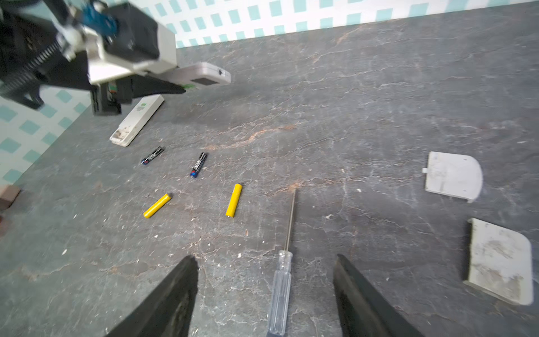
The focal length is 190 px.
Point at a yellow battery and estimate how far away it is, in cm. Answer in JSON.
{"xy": [234, 198], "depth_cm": 25.8}
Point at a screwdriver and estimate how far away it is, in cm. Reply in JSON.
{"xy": [281, 277], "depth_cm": 19.7}
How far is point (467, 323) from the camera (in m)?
0.150
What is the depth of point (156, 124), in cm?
42.0
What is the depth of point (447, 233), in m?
0.183
